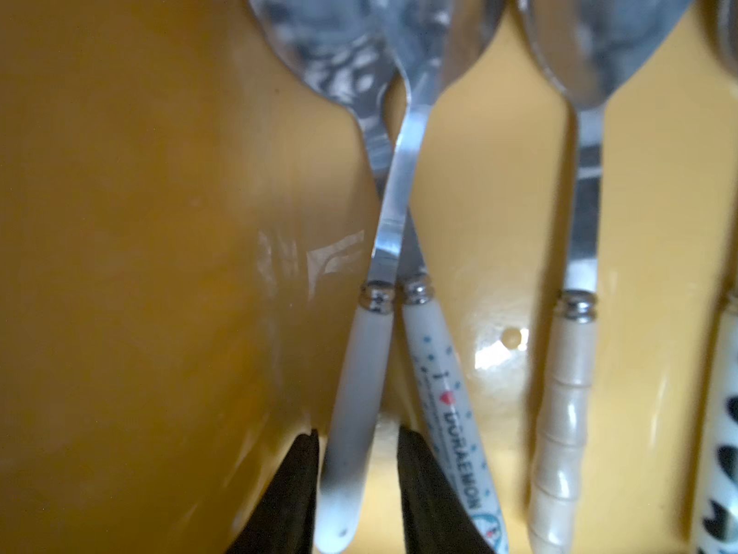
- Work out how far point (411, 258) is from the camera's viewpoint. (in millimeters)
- Looks like 81 millimeters.
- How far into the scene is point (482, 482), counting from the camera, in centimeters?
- 9.0 centimeters or so.
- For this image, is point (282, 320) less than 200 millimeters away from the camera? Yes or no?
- Yes.
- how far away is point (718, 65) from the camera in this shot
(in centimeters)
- I'd estimate 7.0 centimeters.
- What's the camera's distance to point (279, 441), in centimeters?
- The camera is 10.0 centimeters from point (279, 441).
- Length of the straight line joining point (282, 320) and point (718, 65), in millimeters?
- Roughly 116 millimeters in a straight line.
